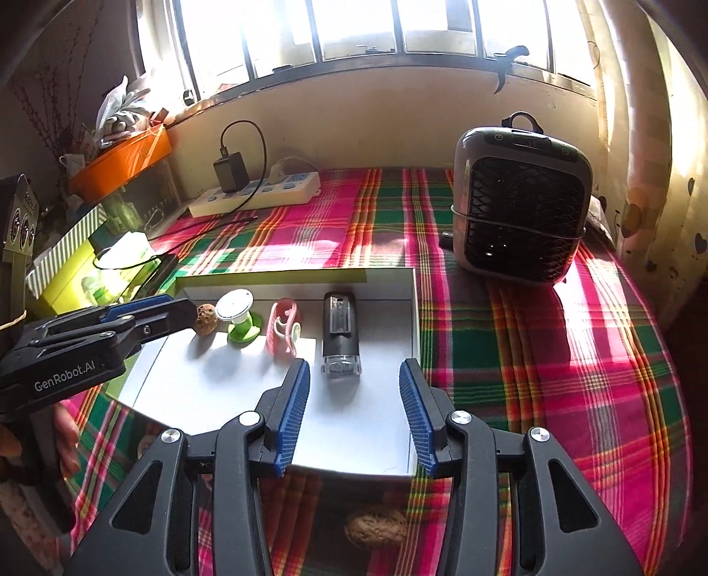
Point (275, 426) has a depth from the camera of 2.9 in.
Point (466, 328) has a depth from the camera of 7.8 in.
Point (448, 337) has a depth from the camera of 7.7 in.
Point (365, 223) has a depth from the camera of 12.9 in.
